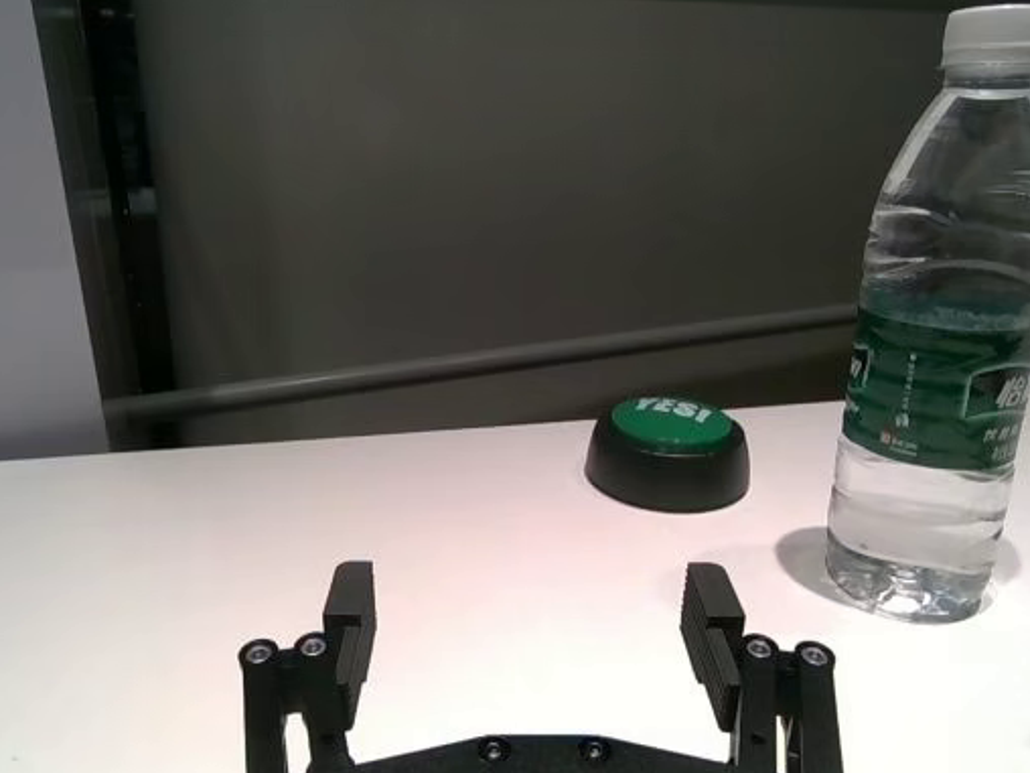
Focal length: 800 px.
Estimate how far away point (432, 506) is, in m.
0.400
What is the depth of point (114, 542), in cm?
36.6
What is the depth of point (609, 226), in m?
0.945
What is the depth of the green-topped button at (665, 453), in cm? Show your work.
True size: about 8.1 cm
Endpoints: (589, 453), (747, 453)
Size in the image = 747 - 589 = 158 px
Distance from the camera = focal length * true size / size in the image = 800 * 8.1 / 158 = 41.0 cm
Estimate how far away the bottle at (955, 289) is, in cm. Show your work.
True size: about 21.9 cm
Endpoints: (890, 616), (1012, 5)
Size in the image = sqrt((1012 - 890)^2 + (616 - 5)^2) = 623 px
Distance from the camera = focal length * true size / size in the image = 800 * 21.9 / 623 = 28.1 cm
